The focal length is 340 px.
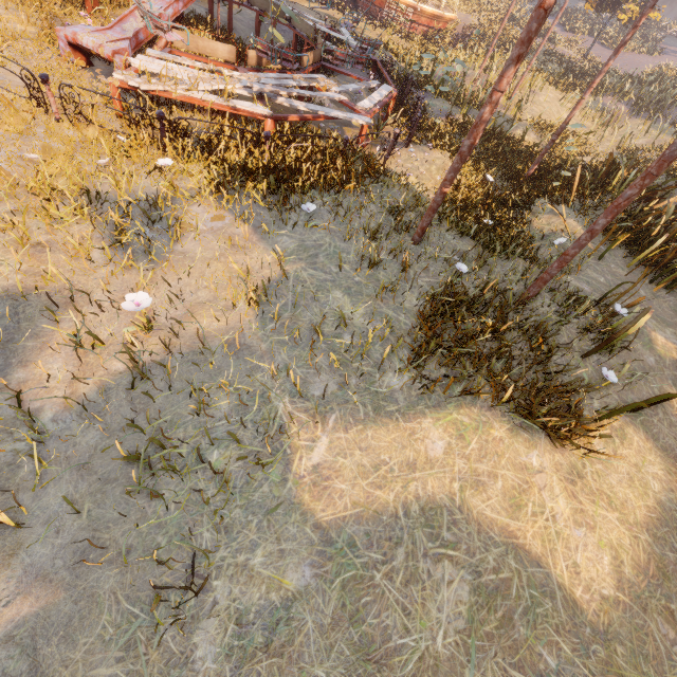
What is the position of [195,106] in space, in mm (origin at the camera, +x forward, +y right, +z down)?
(7988, -3383, -5479)

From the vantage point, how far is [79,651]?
2475mm

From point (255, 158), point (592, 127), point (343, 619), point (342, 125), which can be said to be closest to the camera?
point (343, 619)

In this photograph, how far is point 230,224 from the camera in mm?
5637

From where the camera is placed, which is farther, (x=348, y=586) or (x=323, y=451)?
(x=323, y=451)

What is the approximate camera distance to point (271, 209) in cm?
606

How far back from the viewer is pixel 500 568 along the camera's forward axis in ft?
11.0

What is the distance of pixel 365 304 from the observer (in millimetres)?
5031

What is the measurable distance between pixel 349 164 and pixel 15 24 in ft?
30.1

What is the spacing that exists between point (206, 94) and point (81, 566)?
8553 millimetres

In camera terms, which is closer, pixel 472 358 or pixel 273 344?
pixel 273 344

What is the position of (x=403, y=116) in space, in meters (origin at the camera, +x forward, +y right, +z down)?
(12.80, 2.46, -8.38)

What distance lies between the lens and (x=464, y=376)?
4.26 metres

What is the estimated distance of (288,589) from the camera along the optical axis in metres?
2.90

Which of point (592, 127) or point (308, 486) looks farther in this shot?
point (592, 127)

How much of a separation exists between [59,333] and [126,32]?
8.50 m

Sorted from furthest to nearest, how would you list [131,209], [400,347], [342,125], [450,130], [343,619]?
[450,130] → [342,125] → [131,209] → [400,347] → [343,619]

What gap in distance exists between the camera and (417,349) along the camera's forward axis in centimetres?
427

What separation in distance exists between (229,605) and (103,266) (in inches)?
170

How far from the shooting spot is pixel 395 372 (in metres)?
4.41

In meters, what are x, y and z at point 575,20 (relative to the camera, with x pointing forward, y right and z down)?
(38.06, 26.70, -35.74)

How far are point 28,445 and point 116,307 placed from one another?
1.71m

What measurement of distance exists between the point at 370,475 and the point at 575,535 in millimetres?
2375
